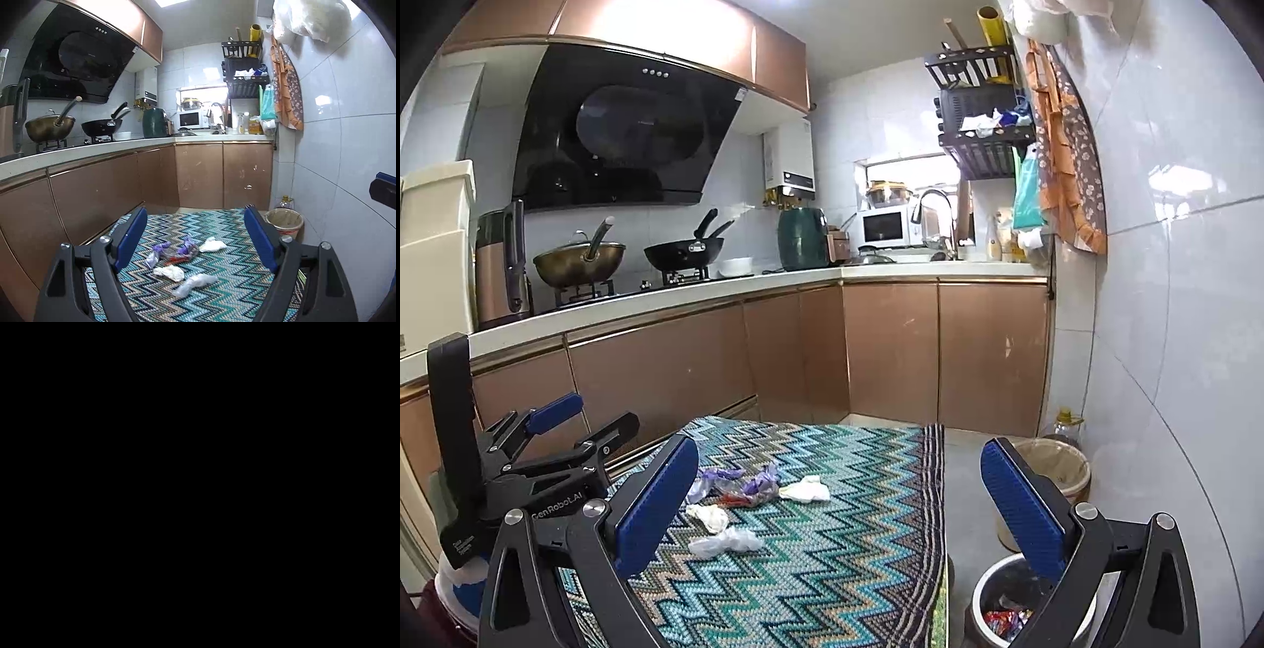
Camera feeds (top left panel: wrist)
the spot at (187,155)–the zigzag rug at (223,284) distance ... 48.0 in
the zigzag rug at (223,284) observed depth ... 11.1 in
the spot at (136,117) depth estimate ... 66.8 in
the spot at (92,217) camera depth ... 20.5 in
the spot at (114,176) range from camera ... 26.4 in
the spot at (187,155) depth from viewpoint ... 56.2 in
